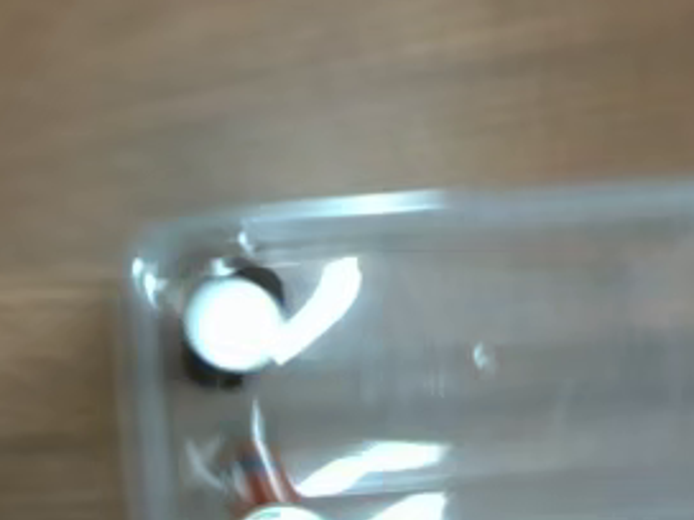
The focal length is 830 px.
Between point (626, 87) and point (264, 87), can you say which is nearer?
point (264, 87)

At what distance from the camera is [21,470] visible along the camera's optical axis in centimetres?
35.8

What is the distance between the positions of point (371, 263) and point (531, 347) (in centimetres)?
8.7

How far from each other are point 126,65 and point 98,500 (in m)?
0.201

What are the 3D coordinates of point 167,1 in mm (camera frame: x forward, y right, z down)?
(386, -86, -122)

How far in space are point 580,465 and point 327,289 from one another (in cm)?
14.7

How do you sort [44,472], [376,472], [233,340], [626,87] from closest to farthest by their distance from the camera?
[233,340] < [44,472] < [376,472] < [626,87]

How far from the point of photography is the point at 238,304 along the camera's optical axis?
0.266 metres

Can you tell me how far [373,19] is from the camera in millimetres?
404

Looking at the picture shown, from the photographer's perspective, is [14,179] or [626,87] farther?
[626,87]

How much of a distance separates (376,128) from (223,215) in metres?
0.084

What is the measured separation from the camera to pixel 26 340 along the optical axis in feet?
1.189

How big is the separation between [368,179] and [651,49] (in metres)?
0.159

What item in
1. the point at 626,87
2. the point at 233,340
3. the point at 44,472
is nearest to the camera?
the point at 233,340

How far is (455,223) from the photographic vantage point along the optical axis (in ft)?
1.322

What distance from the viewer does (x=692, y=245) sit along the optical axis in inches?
16.71

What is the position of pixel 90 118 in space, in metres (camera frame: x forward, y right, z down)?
(0.376, -0.119, -0.066)

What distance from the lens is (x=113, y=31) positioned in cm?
38.1

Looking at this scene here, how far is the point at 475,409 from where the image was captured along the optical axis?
1.307ft

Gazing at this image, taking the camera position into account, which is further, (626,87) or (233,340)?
(626,87)

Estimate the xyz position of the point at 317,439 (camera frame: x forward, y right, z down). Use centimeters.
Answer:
(38.3, -1.4, 8.3)

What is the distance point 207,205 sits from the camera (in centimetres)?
38.3

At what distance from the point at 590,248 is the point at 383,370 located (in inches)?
4.64
